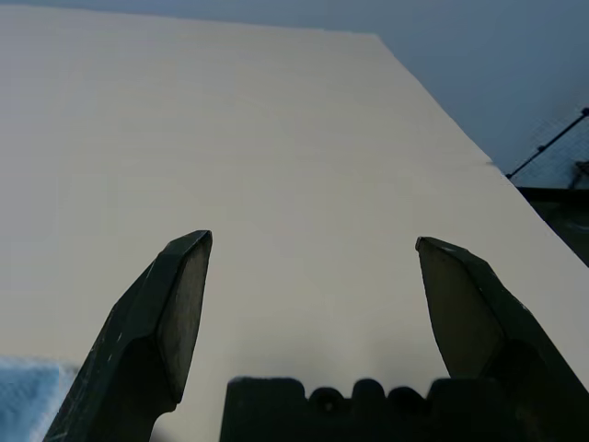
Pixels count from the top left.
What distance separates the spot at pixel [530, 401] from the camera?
About 7.1 centimeters.
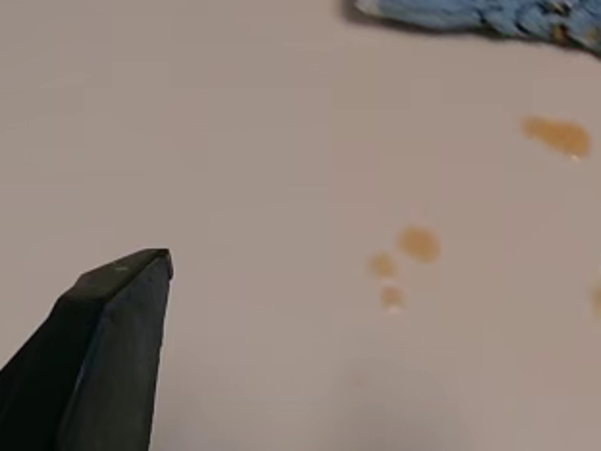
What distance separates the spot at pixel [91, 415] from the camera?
About 8.8 centimeters.
